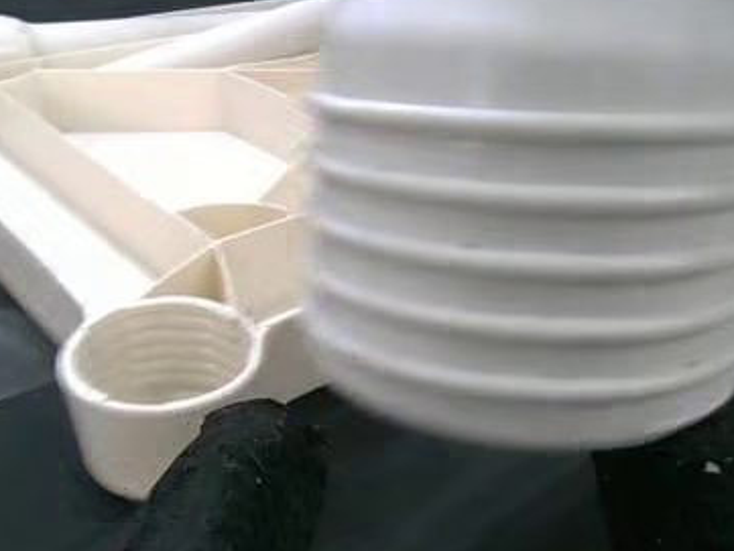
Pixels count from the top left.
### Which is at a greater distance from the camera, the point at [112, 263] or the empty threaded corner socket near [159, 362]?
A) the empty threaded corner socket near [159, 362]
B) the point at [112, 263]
B

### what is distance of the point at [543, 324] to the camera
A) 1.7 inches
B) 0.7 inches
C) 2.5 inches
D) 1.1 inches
C

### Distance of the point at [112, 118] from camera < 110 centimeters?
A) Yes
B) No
A

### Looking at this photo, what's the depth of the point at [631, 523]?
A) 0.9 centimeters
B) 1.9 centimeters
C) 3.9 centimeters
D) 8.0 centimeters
D

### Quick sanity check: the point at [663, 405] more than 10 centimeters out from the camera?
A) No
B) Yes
A

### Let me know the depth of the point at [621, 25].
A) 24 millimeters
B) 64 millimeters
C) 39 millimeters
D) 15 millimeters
B

